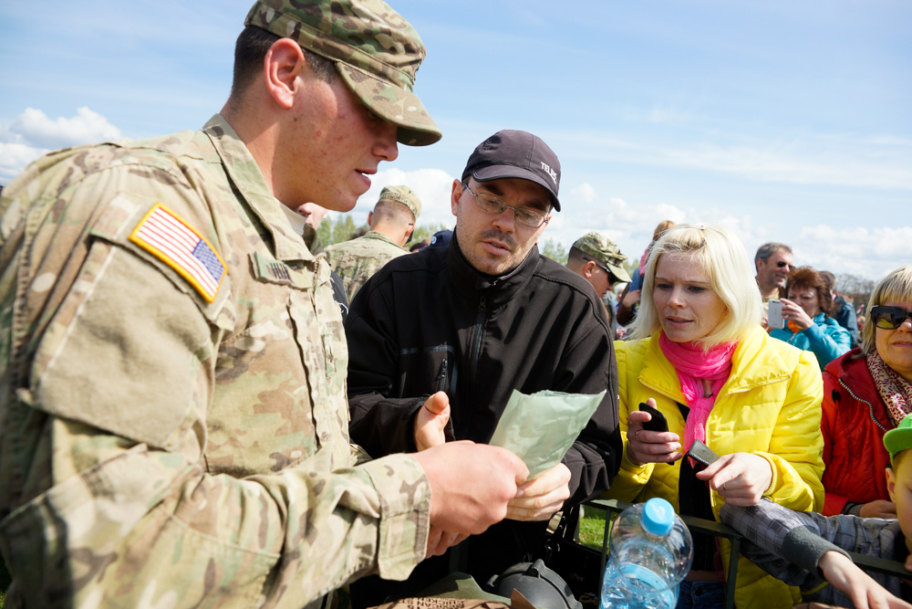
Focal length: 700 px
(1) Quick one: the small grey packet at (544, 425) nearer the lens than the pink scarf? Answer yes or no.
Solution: yes
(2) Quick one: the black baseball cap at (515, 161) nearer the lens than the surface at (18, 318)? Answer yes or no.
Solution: no
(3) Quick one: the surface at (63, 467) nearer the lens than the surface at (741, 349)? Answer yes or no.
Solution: yes
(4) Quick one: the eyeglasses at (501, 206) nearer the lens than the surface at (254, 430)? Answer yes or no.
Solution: no
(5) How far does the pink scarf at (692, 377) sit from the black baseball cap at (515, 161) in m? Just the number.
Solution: 0.69
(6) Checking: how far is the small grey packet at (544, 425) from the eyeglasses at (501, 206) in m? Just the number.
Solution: 0.63
